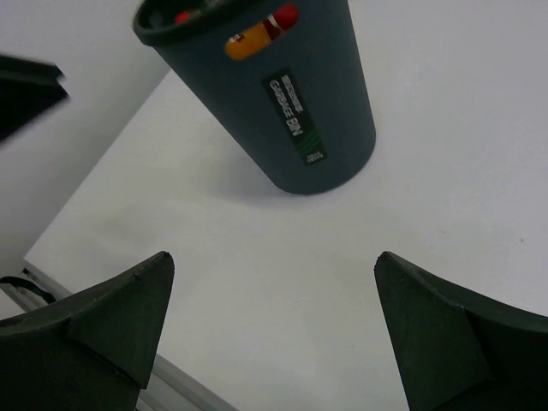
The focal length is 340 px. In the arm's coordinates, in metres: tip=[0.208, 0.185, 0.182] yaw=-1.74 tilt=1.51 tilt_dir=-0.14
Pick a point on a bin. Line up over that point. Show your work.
Bin: at (291, 103)
Spot straight below the gripper: (375, 357)
Error right in the picture: about -0.009 m
Error up in the picture: about 0.183 m
Picture right, in the arm's axes = (cos(yaw), sin(yaw)) = (cos(-1.74), sin(-1.74)) = (-0.168, -0.986)
Picture up, in the arm's axes = (-sin(yaw), cos(yaw)) = (0.986, -0.168)
Move = error right * picture right + error up * picture up = -0.009 * (-0.168, -0.986) + 0.183 * (0.986, -0.168) = (0.182, -0.022) m
Goal = tip + move = (0.208, 0.185) + (0.182, -0.022) = (0.390, 0.163) m
Length of the move = sqrt(0.182^2 + (-0.022)^2) = 0.183 m
Lined up to begin with (within 0.02 m)? 0.183 >= 0.02, so no
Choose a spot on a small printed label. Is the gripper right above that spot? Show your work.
Small printed label: at (294, 120)
Spot straight below the gripper: (375, 357)
Error right in the picture: about -0.014 m
Error up in the picture: about 0.183 m
Picture right, in the arm's axes = (cos(yaw), sin(yaw)) = (cos(-1.74), sin(-1.74)) = (-0.168, -0.986)
Picture up, in the arm's axes = (-sin(yaw), cos(yaw)) = (0.986, -0.168)
Move = error right * picture right + error up * picture up = -0.014 * (-0.168, -0.986) + 0.183 * (0.986, -0.168) = (0.183, -0.017) m
Goal = tip + move = (0.208, 0.185) + (0.183, -0.017) = (0.391, 0.168) m
Length of the move = sqrt(0.183^2 + (-0.017)^2) = 0.184 m
Lined up (within 0.02 m)? 0.184 >= 0.02, so no
